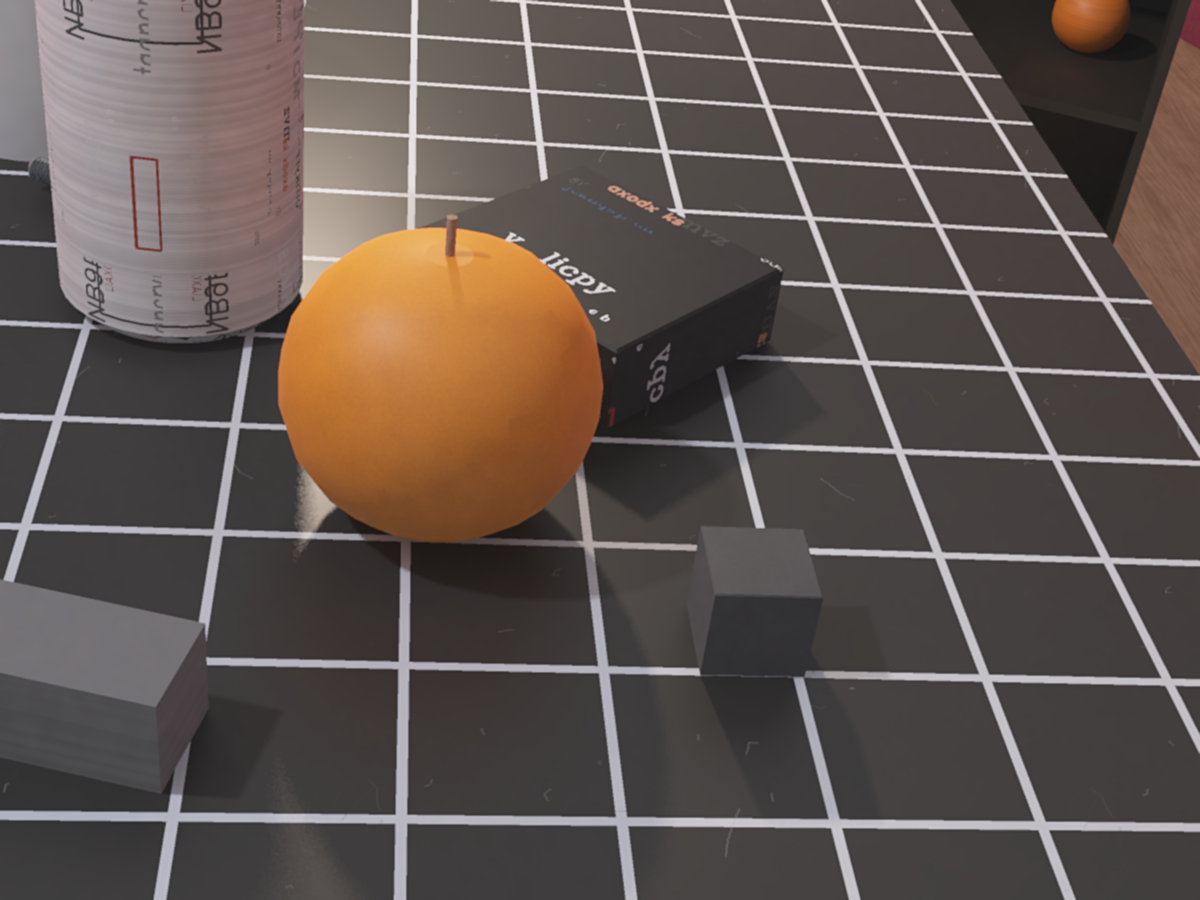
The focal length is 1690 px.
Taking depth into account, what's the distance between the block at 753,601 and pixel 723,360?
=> Close to 141 millimetres.
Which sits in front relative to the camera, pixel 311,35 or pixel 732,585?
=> Looks like pixel 732,585.
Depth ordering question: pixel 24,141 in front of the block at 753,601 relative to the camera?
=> no
